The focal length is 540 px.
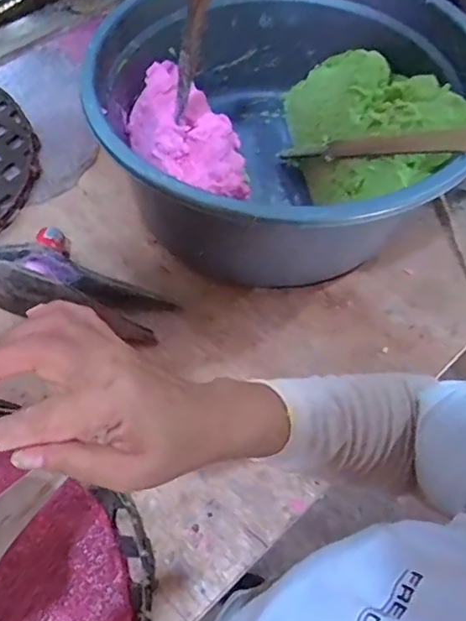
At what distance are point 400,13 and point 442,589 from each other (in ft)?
1.967

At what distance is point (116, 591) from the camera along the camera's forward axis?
431mm

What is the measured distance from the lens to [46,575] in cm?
43.1

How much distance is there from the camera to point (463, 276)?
0.641 m

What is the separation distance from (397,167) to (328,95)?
0.509 ft

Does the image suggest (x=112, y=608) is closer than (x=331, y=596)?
No

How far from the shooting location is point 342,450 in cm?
35.6

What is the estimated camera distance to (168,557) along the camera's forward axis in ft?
1.518

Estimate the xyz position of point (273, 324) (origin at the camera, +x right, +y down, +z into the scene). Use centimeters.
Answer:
(4.1, 1.4, 59.5)

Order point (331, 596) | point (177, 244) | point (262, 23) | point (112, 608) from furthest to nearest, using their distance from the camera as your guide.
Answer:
point (262, 23), point (177, 244), point (112, 608), point (331, 596)

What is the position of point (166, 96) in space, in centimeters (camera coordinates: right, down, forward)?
(-8.0, -25.3, 62.9)

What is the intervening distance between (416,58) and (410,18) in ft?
0.140

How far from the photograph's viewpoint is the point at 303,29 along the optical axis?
2.313 ft

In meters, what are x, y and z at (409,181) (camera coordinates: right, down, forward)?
(0.177, -0.133, 0.579)

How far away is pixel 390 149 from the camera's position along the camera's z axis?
56.4cm

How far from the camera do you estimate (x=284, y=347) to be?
585 millimetres

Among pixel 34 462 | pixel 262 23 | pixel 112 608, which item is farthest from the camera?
pixel 262 23

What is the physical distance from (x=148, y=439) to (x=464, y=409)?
0.216 metres

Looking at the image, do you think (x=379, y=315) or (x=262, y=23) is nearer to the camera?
(x=379, y=315)

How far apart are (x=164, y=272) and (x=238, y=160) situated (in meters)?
0.170

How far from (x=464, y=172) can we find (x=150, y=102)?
0.343 meters

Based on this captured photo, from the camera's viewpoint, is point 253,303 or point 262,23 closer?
point 253,303

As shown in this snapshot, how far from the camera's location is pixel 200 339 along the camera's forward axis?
584 millimetres
